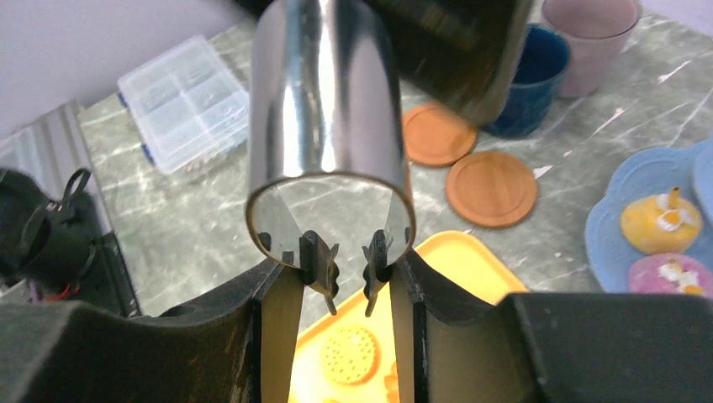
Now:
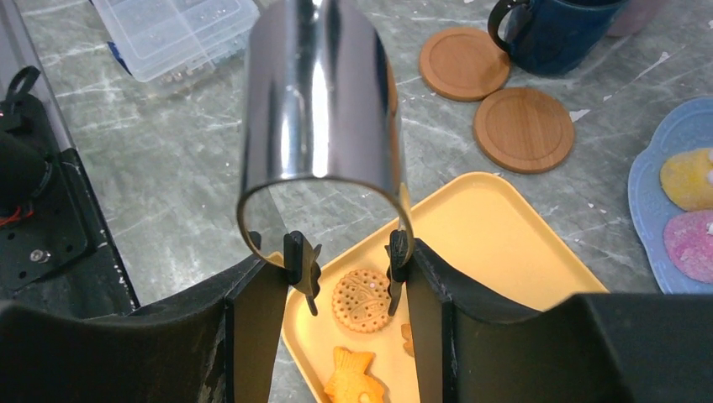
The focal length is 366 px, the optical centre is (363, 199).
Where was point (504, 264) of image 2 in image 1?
hidden
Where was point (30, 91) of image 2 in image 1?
[83, 189]
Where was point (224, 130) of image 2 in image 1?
[233, 208]
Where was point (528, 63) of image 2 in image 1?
[492, 129]
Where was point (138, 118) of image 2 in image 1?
[164, 203]
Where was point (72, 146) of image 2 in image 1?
[112, 230]
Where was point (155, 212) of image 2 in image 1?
[175, 283]
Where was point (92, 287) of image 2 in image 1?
hidden
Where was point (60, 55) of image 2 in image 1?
[107, 155]
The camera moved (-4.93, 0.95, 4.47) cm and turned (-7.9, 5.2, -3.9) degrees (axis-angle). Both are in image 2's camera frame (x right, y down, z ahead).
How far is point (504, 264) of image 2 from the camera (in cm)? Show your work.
Match in image 1: hidden, so can't triangulate
Estimated depth ≈ 29.3 cm
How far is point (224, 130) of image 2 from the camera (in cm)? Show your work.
Match in image 1: (233, 208)
Lens distortion: small
Corrected for the turn = (233, 208) rotated by (7.9, -5.2, 3.9) degrees = (194, 146)
Shift in x = 194 - 224 = -30 px
Pixels from centre = 194 - 363 = -169 px
Depth = (focal length · move right - pixels from centre · move ahead) / shift = (366 · (-4.93) - (-169) · 4.47) / (-30) = (-1804.38 - (-755.43)) / (-30) = -1048.95 / (-30) = 35.0 cm
